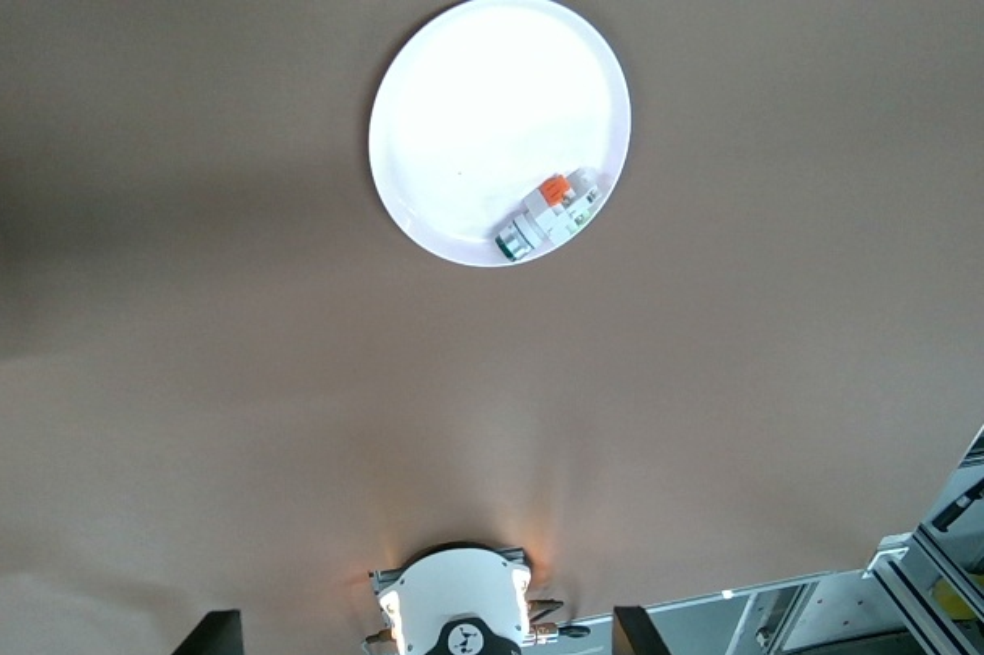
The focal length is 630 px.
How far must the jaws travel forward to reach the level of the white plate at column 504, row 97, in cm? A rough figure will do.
29 centimeters
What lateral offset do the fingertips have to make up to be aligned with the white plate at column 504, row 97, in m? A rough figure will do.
Right by 0.04 meters
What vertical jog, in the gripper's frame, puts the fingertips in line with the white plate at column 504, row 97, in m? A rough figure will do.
Up by 0.23 meters
